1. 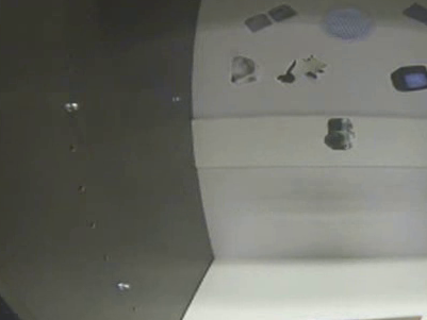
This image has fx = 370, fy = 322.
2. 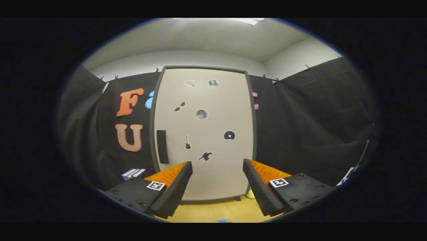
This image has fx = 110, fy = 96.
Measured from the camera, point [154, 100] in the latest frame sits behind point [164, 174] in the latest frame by 25 cm.
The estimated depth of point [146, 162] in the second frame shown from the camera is 74 cm.
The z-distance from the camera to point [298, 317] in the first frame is 35 cm.
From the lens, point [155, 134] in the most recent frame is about 33 cm away.
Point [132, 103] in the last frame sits 78 cm from the camera.
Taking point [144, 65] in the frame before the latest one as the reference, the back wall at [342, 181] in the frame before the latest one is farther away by 10 cm.
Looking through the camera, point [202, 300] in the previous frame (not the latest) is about 40 cm away.
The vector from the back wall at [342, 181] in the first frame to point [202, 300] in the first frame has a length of 22 cm.
